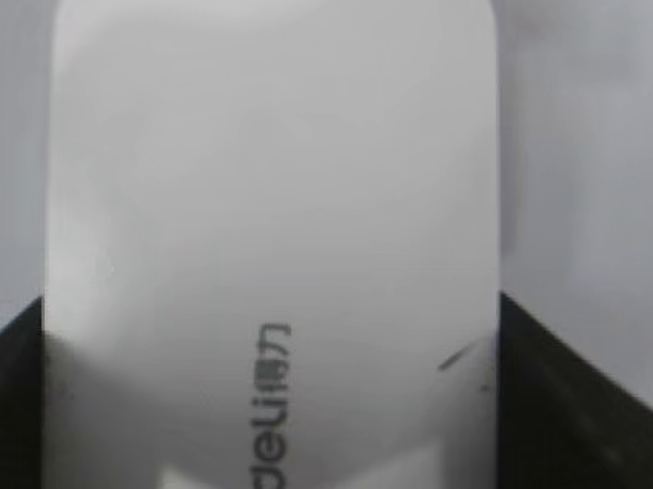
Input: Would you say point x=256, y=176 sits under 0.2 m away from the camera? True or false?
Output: True
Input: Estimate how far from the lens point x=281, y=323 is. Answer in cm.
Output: 10.0 cm
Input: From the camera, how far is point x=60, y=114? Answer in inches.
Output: 3.8 in
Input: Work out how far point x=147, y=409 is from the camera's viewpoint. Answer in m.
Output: 0.100 m
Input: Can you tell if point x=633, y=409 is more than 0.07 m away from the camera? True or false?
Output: True
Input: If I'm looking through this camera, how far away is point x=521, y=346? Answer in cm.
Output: 10.1 cm
